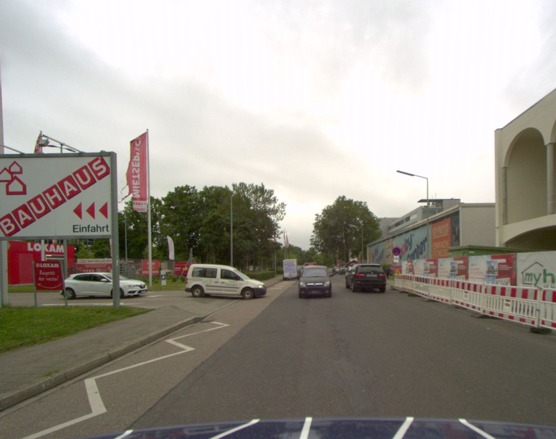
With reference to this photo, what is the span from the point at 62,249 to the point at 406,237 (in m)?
42.0

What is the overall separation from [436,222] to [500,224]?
13508 mm

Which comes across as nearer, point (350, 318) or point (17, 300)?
point (350, 318)

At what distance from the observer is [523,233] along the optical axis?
18.8m

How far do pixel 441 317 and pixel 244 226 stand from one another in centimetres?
4566

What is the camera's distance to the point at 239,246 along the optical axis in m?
50.4

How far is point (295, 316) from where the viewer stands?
9806 millimetres

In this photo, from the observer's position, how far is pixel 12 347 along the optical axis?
21.5ft

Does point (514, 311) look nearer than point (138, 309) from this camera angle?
Yes

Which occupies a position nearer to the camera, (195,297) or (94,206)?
(94,206)

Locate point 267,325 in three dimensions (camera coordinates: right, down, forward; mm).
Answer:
(-289, 3159, 8609)

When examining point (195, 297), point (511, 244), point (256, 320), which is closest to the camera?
point (256, 320)

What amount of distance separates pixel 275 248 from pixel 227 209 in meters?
15.7

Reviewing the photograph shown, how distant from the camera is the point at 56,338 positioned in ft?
23.8

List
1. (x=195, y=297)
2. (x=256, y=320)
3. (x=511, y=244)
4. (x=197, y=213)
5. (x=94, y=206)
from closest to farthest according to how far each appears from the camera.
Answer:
(x=256, y=320) < (x=94, y=206) < (x=195, y=297) < (x=511, y=244) < (x=197, y=213)

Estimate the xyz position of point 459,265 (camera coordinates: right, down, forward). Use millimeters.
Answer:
(8827, 2218, 13473)

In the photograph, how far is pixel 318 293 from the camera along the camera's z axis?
47.1 feet

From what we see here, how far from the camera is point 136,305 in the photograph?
14342 mm

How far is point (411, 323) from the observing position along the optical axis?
792cm

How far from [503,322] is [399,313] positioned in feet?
10.4

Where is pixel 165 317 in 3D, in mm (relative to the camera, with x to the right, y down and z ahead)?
(-3887, 3486, 10580)

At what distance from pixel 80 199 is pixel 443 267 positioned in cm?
1666

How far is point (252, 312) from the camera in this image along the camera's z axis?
11603mm
